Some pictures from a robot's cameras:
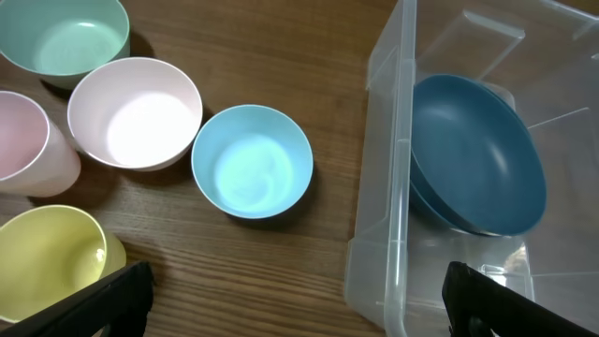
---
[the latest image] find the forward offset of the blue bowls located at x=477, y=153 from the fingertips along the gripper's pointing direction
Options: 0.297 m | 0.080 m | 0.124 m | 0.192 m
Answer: 0.297 m
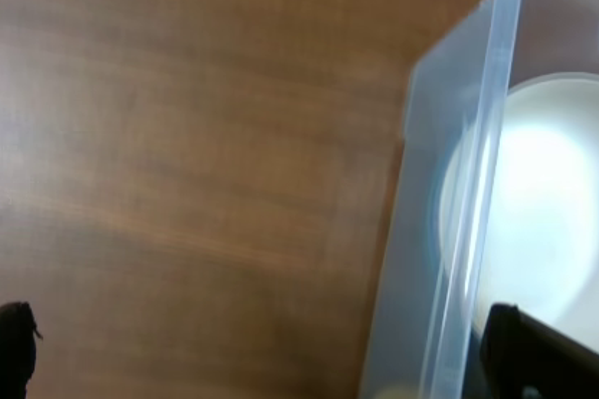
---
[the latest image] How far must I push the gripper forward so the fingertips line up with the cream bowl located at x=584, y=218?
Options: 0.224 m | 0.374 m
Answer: 0.224 m
